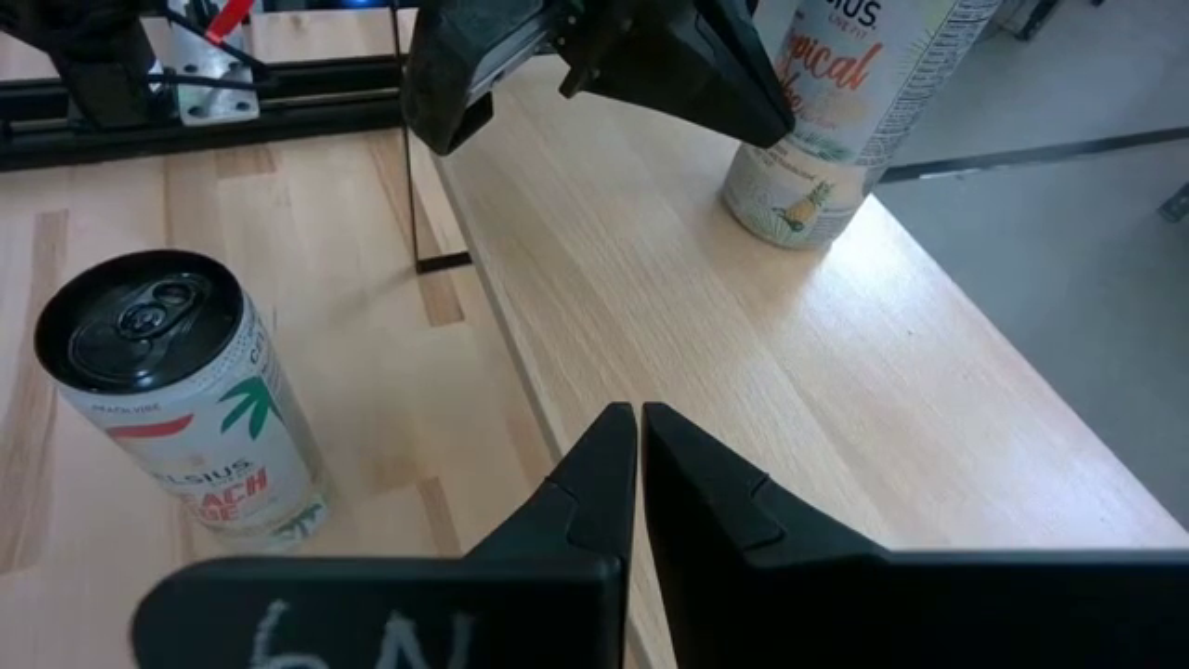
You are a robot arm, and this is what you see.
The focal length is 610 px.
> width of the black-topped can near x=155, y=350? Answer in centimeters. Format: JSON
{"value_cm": 6}
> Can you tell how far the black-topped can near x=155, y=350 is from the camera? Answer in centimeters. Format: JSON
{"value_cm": 18}
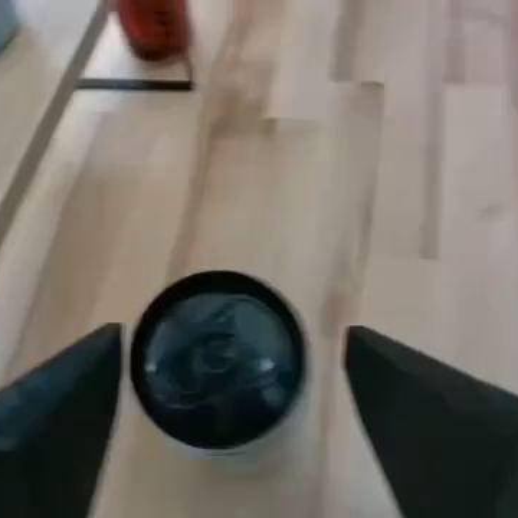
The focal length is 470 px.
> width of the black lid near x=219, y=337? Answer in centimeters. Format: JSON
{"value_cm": 5}
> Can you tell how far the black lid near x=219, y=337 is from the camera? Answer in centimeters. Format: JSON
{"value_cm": 14}
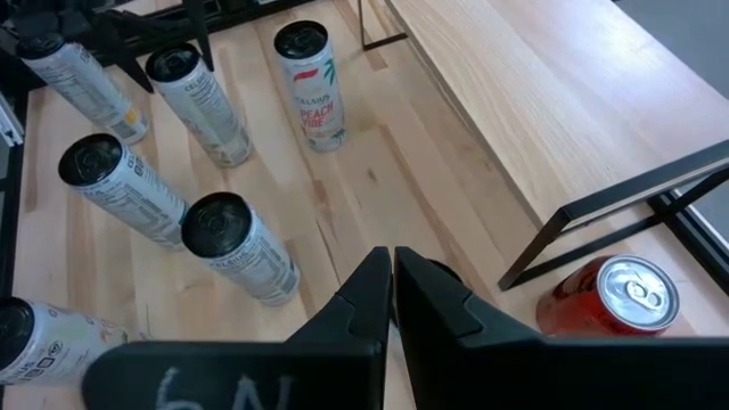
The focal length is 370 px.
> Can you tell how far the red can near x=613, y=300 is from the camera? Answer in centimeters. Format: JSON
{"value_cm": 27}
